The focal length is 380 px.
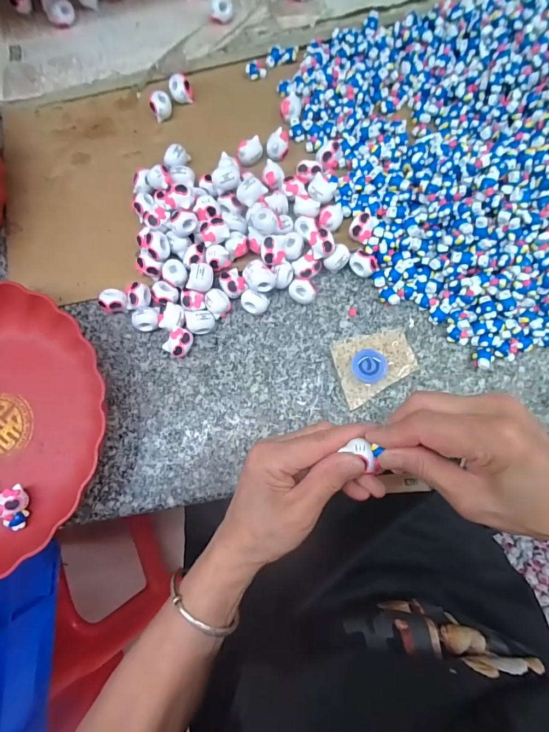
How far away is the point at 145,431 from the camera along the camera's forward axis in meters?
0.347

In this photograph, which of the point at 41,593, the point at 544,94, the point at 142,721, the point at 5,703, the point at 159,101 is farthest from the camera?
the point at 41,593

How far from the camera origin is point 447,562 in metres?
0.396

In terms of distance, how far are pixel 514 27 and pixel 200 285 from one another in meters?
0.396

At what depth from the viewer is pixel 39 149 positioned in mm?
407

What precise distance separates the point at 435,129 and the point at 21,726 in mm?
845

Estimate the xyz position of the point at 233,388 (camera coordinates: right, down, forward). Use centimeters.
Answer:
(-3.8, 2.1, 35.3)

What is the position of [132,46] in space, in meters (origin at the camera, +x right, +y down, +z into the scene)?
(-0.157, -0.352, 0.417)

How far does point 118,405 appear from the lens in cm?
35.2

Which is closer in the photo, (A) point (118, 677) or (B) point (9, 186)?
(A) point (118, 677)

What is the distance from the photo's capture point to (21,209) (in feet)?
1.272

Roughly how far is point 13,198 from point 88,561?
0.959m

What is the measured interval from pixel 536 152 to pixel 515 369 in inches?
7.61

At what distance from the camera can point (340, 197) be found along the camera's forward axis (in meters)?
0.374

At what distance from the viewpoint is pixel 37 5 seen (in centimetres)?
42.6

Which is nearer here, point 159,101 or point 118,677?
point 118,677

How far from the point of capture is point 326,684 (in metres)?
0.213

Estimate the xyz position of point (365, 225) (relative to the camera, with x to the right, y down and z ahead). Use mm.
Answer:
(86, -133, 356)

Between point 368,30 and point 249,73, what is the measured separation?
0.445 ft

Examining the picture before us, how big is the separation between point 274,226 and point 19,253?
0.259 meters

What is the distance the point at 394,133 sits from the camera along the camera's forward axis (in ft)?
1.265

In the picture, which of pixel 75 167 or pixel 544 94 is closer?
pixel 544 94

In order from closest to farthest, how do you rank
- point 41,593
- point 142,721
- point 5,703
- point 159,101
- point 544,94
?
point 142,721, point 544,94, point 159,101, point 5,703, point 41,593
